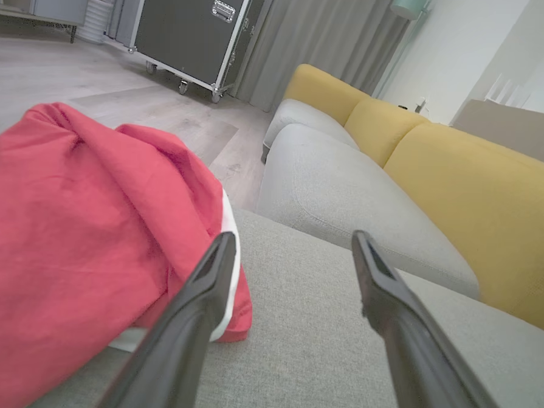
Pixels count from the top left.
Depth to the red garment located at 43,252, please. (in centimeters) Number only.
14.7
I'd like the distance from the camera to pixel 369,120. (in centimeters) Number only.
212.0
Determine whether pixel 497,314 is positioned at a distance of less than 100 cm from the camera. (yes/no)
yes
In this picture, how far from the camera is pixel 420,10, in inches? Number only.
103.5
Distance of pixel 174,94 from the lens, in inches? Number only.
93.5
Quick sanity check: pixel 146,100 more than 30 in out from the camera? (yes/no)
yes
